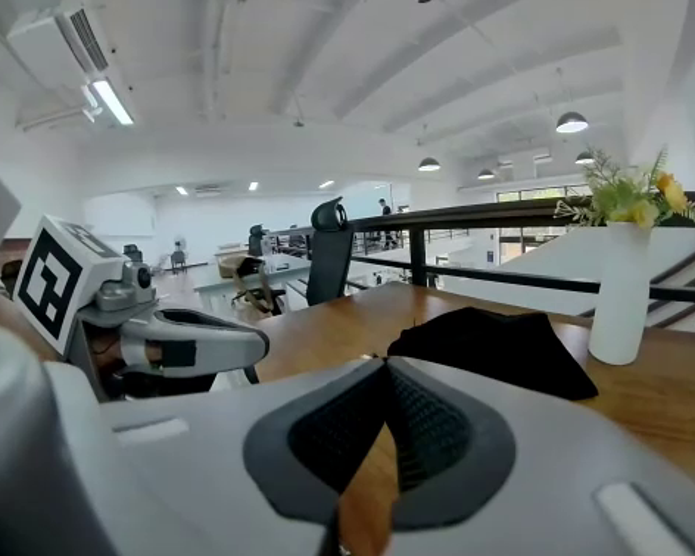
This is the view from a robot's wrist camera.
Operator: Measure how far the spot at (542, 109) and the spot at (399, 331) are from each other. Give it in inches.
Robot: I'd say 224.6 inches.
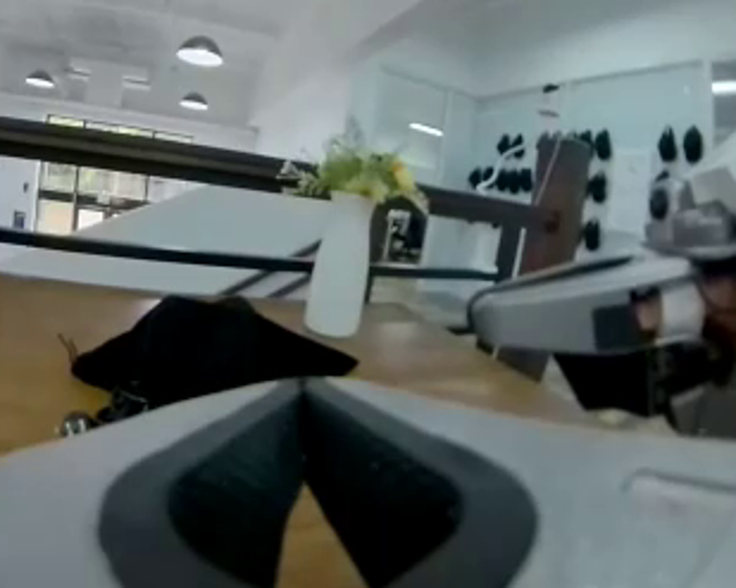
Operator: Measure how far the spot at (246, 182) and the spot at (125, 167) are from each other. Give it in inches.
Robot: I'd say 10.8 inches.
